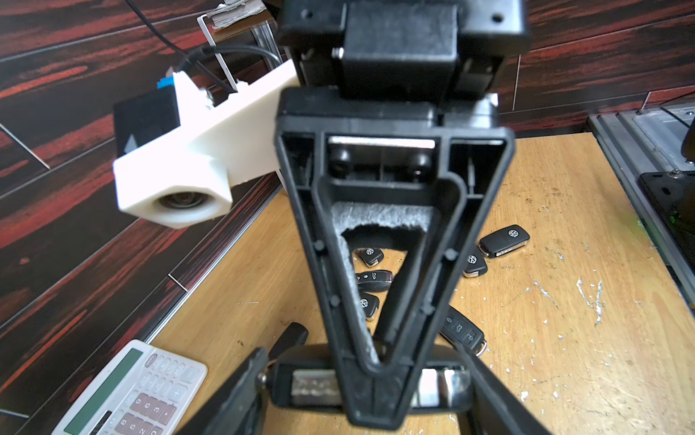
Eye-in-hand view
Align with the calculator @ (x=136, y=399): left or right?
left

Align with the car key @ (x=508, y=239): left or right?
right

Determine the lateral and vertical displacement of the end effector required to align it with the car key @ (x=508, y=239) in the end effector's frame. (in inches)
8.6 in right; 3.7 in down

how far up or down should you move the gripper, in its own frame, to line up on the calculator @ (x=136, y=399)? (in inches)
10.1 in down

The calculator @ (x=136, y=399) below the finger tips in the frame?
yes

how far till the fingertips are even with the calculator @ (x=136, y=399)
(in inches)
4.9 in

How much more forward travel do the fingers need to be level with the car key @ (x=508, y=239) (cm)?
23.8 cm

